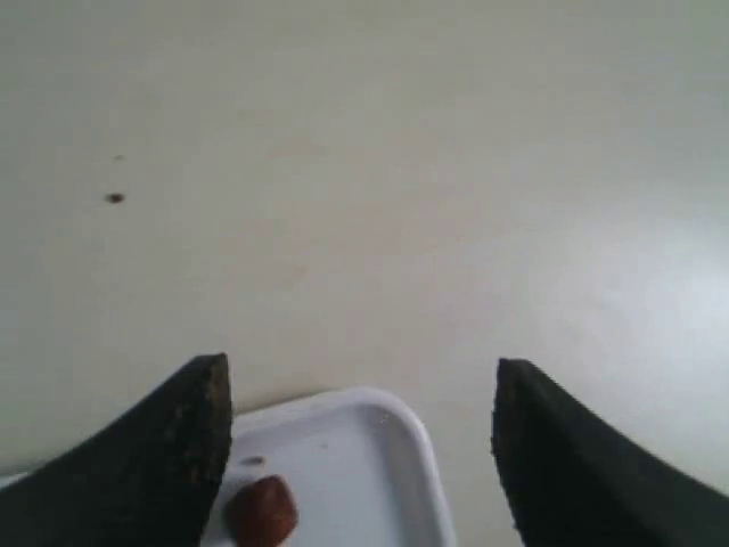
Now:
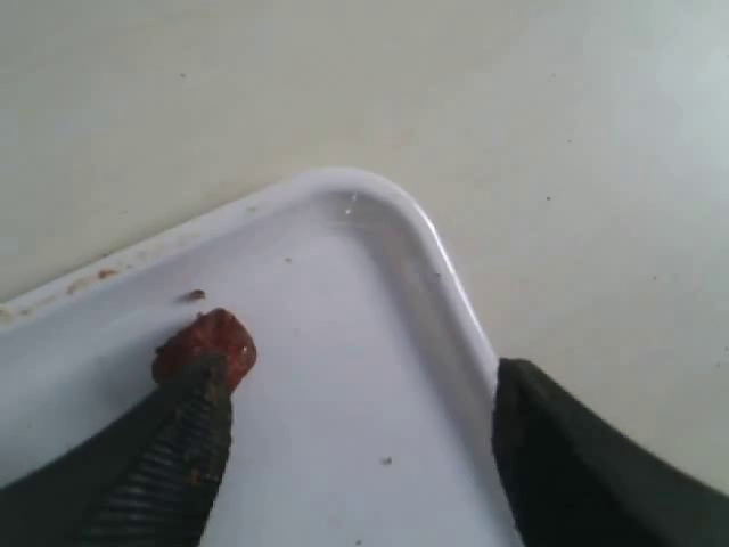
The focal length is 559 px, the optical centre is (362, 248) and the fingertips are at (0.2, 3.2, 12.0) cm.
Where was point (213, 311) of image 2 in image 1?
[274, 477]
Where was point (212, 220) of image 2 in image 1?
[288, 408]
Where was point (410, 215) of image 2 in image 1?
[415, 431]
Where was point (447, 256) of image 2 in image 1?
[435, 465]
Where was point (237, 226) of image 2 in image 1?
[303, 416]
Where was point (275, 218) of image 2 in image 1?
[327, 414]
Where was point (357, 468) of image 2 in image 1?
out of view
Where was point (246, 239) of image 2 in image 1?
[304, 426]
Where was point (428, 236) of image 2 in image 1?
[425, 448]
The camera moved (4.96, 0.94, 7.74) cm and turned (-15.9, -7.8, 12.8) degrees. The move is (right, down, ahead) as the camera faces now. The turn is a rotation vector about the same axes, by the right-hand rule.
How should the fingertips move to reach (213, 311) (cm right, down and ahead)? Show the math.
Match in image 1: (274, 477)
Lens distortion: small
Without the rotation = (274, 477) rotated by (15.9, 7.8, -12.8) degrees = (386, 315)
Shift in x = 386 − 213 = 173 px
Pixels from centre = 386 − 362 = 24 px
Depth = (focal length × move right − pixels from centre × move ahead) ÷ shift = (559 × 4.96 − 24 × 7.74) ÷ 173 = (2772.64 − 185.76) ÷ 173 = 2586.88 ÷ 173 = 15.0 cm
Right of the camera = (x − centre x) × depth ÷ focal length = (213 − 362) × 15.0 ÷ 559 = -4.0 cm
Down from the camera = (y − centre y) × depth ÷ focal length = (311 − 248) × 15.0 ÷ 559 = 1.7 cm
From the fingertips = (right, down, depth) − fingertips = (-4.0, 1.7, 15.0) − (0.2, 3.2, 12.0) = (-4.2, -1.5, 3.0) cm
Is that point where the fingertips would close? no
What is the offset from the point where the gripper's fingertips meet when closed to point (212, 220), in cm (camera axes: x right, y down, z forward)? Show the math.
Match in image 1: (288, 408)
Lens distortion: small
Without the rotation = (288, 408) rotated by (15.9, 7.8, -12.8) degrees = (384, 253)
Shift in x = 384 − 212 = 172 px
Pixels from centre = 384 − 362 = 22 px
Depth = (focal length × move right − pixels from centre × move ahead) ÷ shift = (559 × 4.96 − 22 × 7.74) ÷ 172 = (2772.64 − 170.28) ÷ 172 = 2602.36 ÷ 172 = 15.1 cm
Right of the camera = (x − centre x) × depth ÷ focal length = (212 − 362) × 15.1 ÷ 559 = -4.1 cm
Down from the camera = (y − centre y) × depth ÷ focal length = (220 − 248) × 15.1 ÷ 559 = -0.8 cm
From the fingertips = (right, down, depth) − fingertips = (-4.1, -0.8, 15.1) − (0.2, 3.2, 12.0) = (-4.3, -4.0, 3.1) cm
Is that point where the fingertips would close? no
